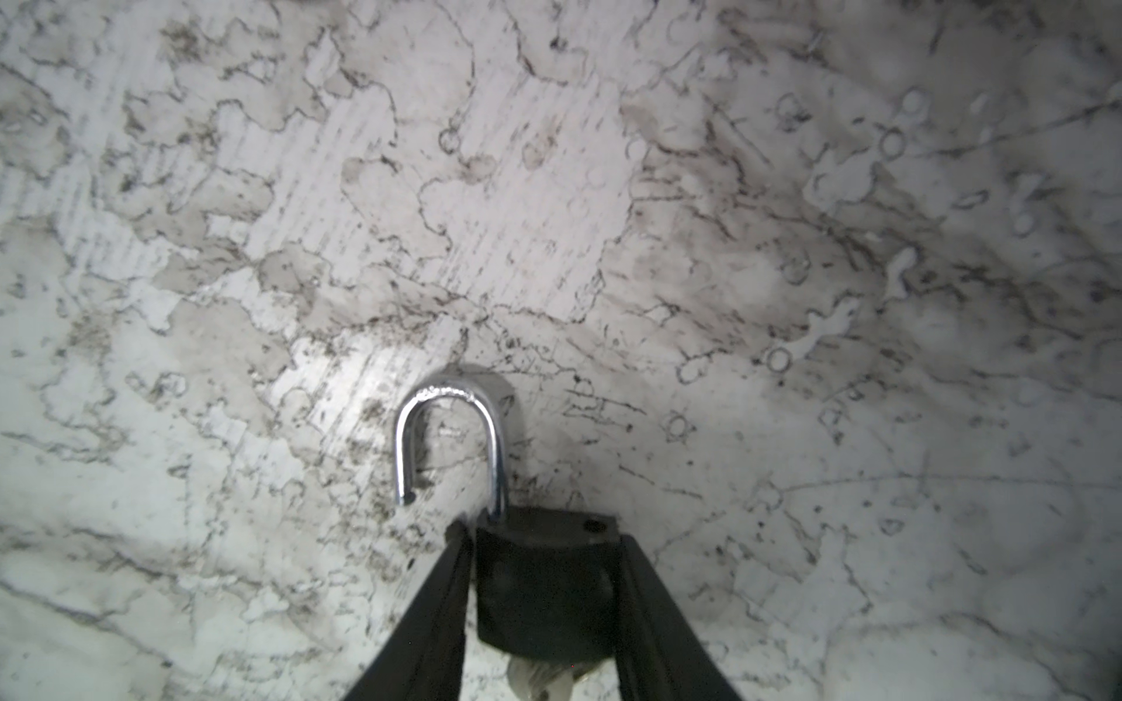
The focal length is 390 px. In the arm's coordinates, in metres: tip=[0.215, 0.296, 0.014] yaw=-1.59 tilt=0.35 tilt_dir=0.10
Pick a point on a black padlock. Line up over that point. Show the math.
Black padlock: at (547, 582)
Going straight down, the gripper lands at: (540, 560)
Error right in the picture ≈ 0.002 m
Error up in the picture ≈ 0.003 m
Picture right, in the arm's axes = (cos(yaw), sin(yaw)) = (cos(-1.59), sin(-1.59)) = (-0.019, -1.000)
Picture up, in the arm's axes = (-sin(yaw), cos(yaw)) = (1.000, -0.019)
Move = error right × picture right + error up × picture up = 0.002 × (-0.019, -1.000) + 0.003 × (1.000, -0.019) = (0.003, -0.002) m
Goal = tip + move = (0.215, 0.296) + (0.003, -0.002) = (0.218, 0.294) m
Distance to move = √(0.003² + (-0.002)²) = 0.004 m
Lined up already (within 0.02 m)? 0.004 < 0.02, so yes
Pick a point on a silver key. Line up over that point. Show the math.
Silver key: at (540, 676)
Going straight down, the gripper lands at: (540, 560)
Error right in the picture ≈ 0.000 m
Error up in the picture ≈ -0.025 m
Picture right, in the arm's axes = (cos(yaw), sin(yaw)) = (cos(-1.59), sin(-1.59)) = (-0.019, -1.000)
Picture up, in the arm's axes = (-sin(yaw), cos(yaw)) = (1.000, -0.019)
Move = error right × picture right + error up × picture up = 0.000 × (-0.019, -1.000) + (-0.025) × (1.000, -0.019) = (-0.025, 0.000) m
Goal = tip + move = (0.215, 0.296) + (-0.025, 0.000) = (0.190, 0.296) m
Distance to move = √((-0.025)² + 0.000²) = 0.025 m
Lined up already (within 0.02 m)? 0.025 ≥ 0.02, so no
